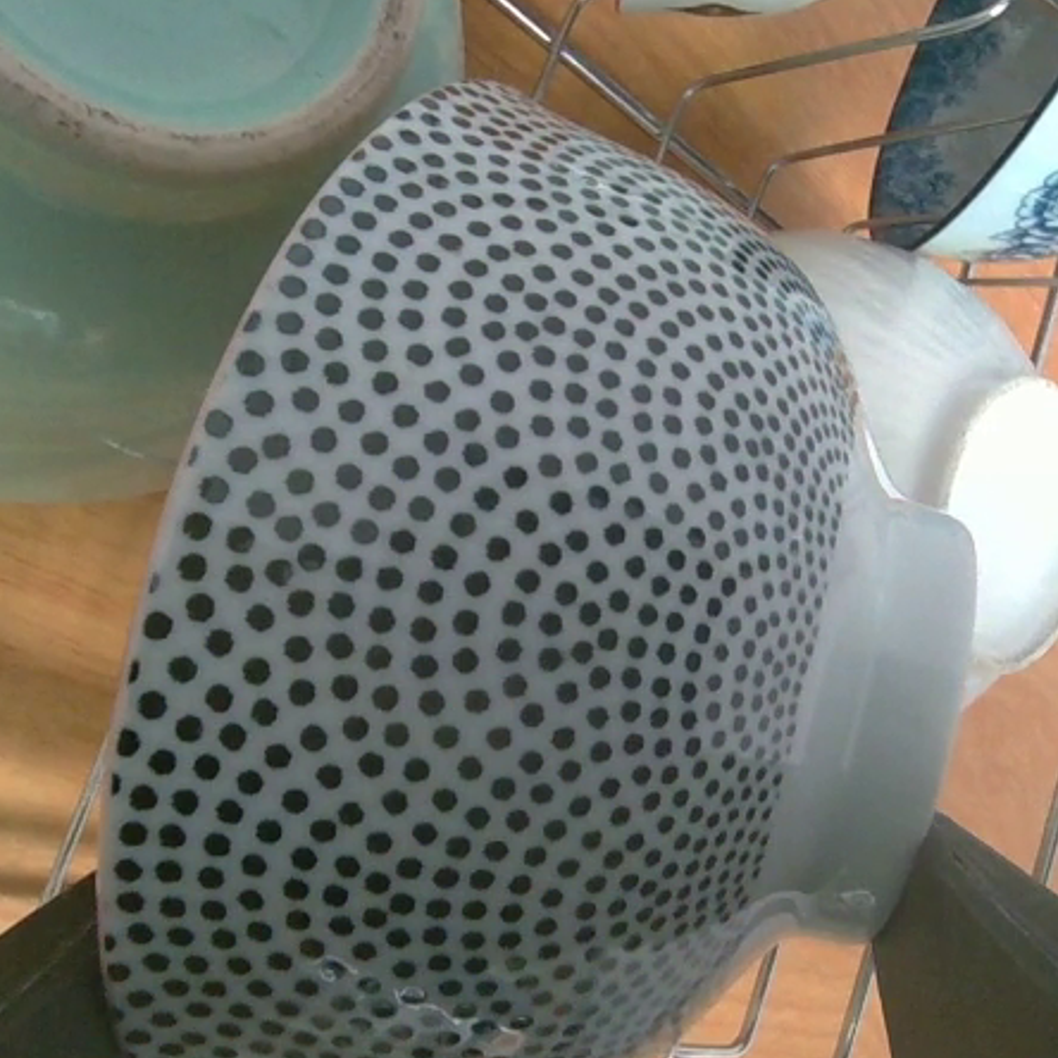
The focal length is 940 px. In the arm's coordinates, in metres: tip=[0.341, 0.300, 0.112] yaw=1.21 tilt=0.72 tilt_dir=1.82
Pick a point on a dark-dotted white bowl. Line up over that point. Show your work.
Dark-dotted white bowl: pixel (551, 646)
Going straight down, the gripper lands at: (232, 680)
Offset right in the picture ~ -0.017 m, after correcting for the viewing angle (in raw pixels, the point is right of the landing spot)
Offset up in the picture ~ 0.028 m
Picture right, in the arm's axes = (cos(yaw), sin(yaw)) = (cos(1.21), sin(1.21)) = (0.353, 0.936)
Picture up, in the arm's axes = (-sin(yaw), cos(yaw)) = (-0.936, 0.353)
Move = offset right * picture right + offset up * picture up = -0.017 * (0.353, 0.936) + 0.028 * (-0.936, 0.353) = (-0.032, -0.006) m
Target = tip + move = (0.341, 0.300) + (-0.032, -0.006) = (0.309, 0.294) m
Distance to move = sqrt((-0.032)**2 + (-0.006)**2) = 0.033 m
Lined up before the move (within 0.02 m)? 0.033 >= 0.02, so no
